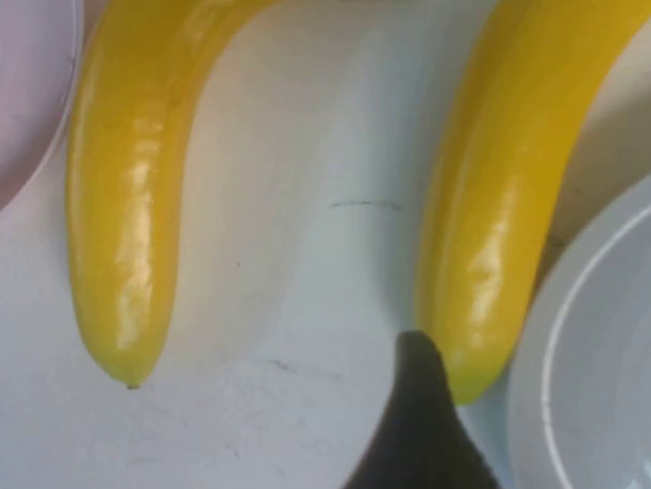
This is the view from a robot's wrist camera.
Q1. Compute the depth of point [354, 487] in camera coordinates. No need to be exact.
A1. around 3 in

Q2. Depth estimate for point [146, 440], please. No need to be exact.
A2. around 10 in

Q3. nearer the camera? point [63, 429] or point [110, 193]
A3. point [110, 193]

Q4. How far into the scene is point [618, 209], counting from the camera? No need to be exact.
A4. around 8 in

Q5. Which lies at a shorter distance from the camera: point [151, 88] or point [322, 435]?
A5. point [151, 88]

